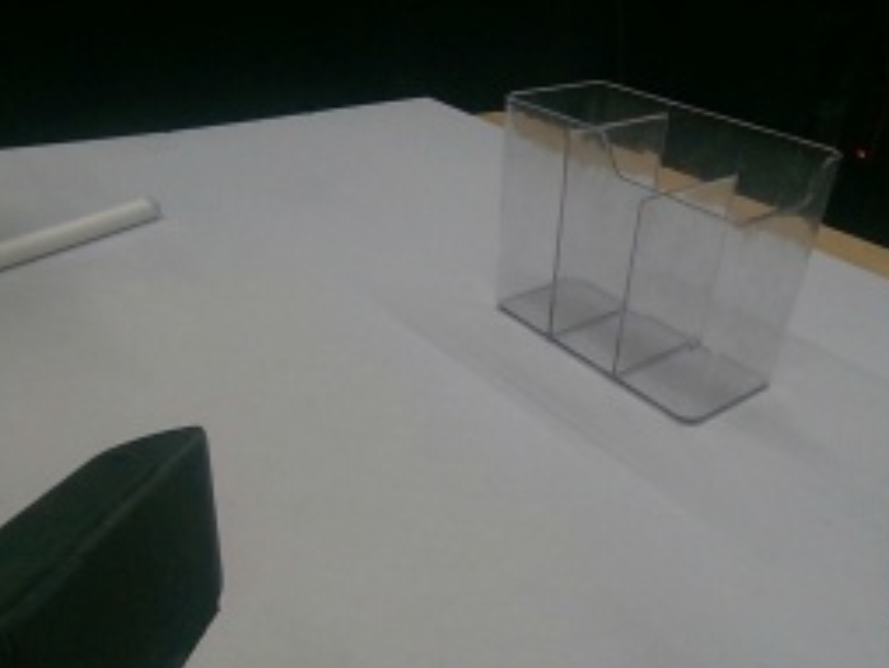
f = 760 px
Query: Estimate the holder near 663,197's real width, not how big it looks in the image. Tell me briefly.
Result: The holder near 663,197: about 5.2 in.
